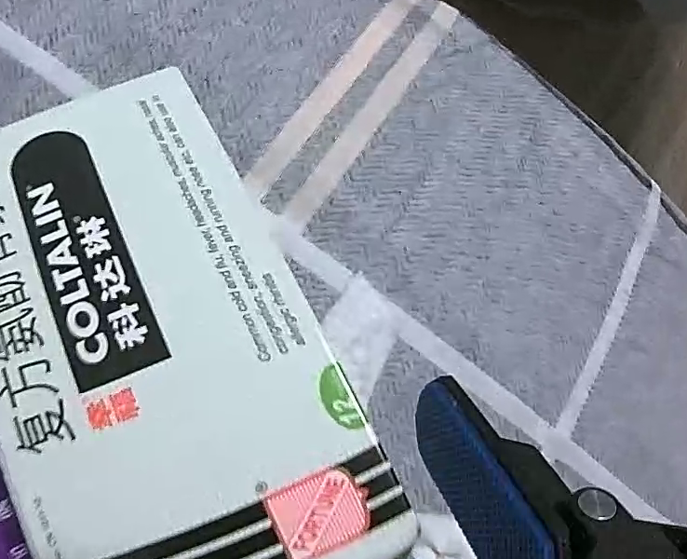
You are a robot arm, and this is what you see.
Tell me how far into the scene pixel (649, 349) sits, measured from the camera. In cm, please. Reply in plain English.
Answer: The camera is separated from pixel (649, 349) by 20.5 cm.
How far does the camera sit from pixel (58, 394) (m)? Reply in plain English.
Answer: The distance between the lens and pixel (58, 394) is 0.099 m.
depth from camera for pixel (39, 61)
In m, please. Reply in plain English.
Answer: Looking through the camera, pixel (39, 61) is about 0.142 m away.
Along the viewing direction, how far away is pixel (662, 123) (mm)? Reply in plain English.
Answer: Pixel (662, 123) sits 602 mm from the camera.
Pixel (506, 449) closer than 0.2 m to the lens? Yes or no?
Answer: yes
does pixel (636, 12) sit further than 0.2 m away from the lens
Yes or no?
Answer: yes
